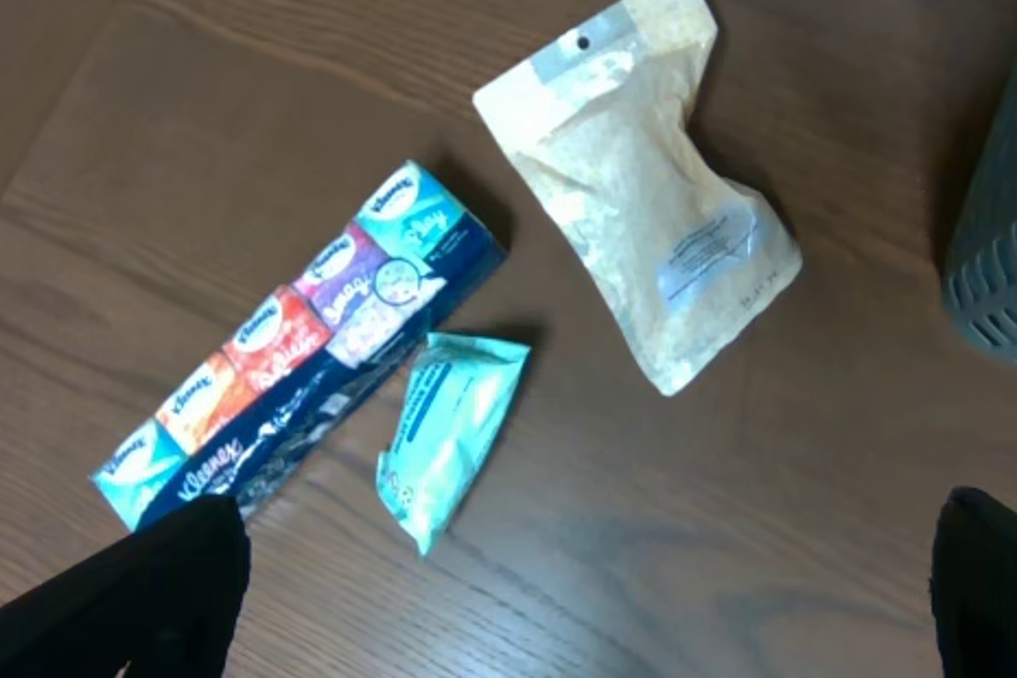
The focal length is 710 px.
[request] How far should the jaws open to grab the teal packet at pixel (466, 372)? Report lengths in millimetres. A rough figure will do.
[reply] 52 millimeters
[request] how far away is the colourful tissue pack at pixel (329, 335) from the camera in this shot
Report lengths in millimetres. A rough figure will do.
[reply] 404 millimeters
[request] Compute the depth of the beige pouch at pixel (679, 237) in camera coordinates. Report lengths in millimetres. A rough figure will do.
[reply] 402 millimeters
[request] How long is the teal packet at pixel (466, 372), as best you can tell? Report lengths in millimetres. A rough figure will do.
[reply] 115 millimeters
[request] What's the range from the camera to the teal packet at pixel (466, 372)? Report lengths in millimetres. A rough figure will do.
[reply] 398 millimeters
